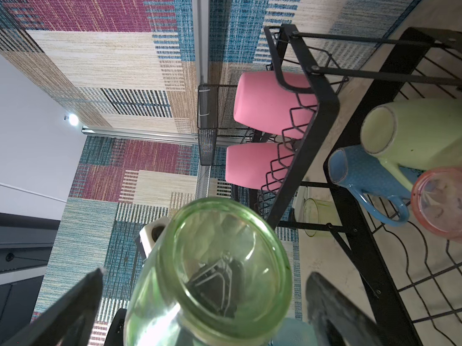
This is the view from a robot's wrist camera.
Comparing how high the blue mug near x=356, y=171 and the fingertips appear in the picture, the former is higher.
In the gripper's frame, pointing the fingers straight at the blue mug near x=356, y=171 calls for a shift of 0.228 m right and 0.068 m down.
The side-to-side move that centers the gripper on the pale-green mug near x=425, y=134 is 0.238 m right.
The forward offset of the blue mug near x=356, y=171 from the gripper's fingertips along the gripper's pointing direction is 0.219 m.
